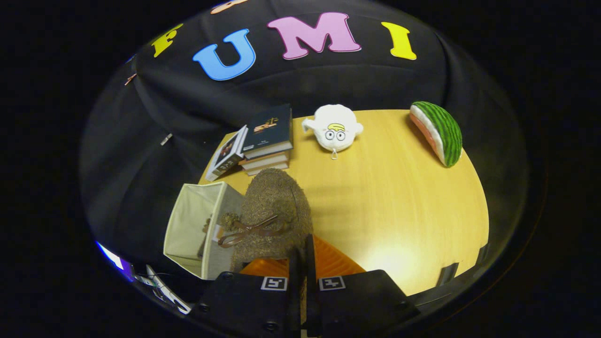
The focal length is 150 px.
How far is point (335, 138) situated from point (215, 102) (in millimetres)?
722

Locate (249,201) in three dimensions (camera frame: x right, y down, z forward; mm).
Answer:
(-58, 31, 150)

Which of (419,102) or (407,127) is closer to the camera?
(419,102)

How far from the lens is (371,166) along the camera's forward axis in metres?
0.44

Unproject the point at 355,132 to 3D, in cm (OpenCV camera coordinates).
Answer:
(15.9, -15.6, 45.9)

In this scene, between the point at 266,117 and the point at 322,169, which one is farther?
the point at 266,117

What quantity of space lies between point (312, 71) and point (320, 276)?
0.79 meters

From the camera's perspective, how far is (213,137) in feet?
2.93

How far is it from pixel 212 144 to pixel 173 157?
0.32 meters

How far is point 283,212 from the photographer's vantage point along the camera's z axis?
136 millimetres

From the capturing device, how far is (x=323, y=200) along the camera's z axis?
41.9cm

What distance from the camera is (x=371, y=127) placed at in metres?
0.54

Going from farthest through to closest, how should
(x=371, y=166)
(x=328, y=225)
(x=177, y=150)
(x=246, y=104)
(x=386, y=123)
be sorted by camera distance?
(x=177, y=150) → (x=246, y=104) → (x=386, y=123) → (x=371, y=166) → (x=328, y=225)

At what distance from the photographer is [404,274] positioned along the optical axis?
0.22m

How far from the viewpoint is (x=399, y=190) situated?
36.2cm

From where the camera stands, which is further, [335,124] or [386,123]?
[386,123]

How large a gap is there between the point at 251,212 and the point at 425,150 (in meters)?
0.56

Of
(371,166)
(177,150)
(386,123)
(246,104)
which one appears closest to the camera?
(371,166)

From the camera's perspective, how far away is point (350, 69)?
1.740ft

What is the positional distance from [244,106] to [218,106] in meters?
0.17

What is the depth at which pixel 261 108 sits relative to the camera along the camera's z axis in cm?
74.3

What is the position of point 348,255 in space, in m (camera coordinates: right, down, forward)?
(0.101, 0.215, 0.306)

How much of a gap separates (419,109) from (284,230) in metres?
0.57
